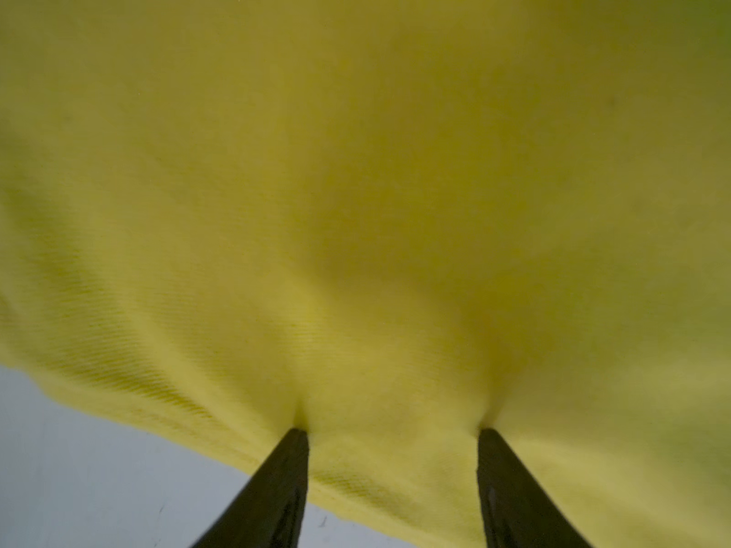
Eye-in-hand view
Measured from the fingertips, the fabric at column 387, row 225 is 6 centimeters away.
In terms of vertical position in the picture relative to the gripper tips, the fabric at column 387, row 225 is further up.
